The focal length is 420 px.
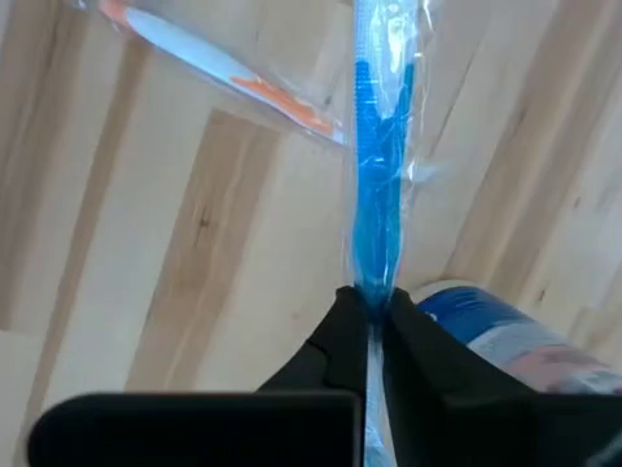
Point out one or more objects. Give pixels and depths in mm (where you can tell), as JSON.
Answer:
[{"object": "orange wrapped toothbrush", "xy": [230, 71], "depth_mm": 207}, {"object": "clear wrapper", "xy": [379, 180]}]

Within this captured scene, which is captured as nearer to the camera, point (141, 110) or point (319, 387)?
point (319, 387)

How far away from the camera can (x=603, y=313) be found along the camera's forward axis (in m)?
0.355

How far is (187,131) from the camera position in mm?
210

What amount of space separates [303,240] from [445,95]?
0.121 m

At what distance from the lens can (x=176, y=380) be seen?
0.246 meters

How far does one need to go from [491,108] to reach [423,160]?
5.7 cm

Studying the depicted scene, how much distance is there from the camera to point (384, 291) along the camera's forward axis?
92 millimetres

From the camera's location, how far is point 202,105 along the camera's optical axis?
0.208m

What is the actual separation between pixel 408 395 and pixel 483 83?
0.774 ft

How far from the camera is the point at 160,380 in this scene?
243 millimetres

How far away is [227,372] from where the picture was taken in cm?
25.5

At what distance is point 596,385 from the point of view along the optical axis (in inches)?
6.67

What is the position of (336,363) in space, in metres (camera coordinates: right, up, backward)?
(0.004, -0.020, -0.066)

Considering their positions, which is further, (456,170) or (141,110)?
(456,170)

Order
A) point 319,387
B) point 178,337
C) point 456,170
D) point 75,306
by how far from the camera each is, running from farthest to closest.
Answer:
point 456,170, point 178,337, point 75,306, point 319,387

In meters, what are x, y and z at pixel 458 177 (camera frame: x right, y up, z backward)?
(0.095, 0.036, -0.267)

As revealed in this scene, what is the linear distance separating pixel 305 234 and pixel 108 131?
112mm
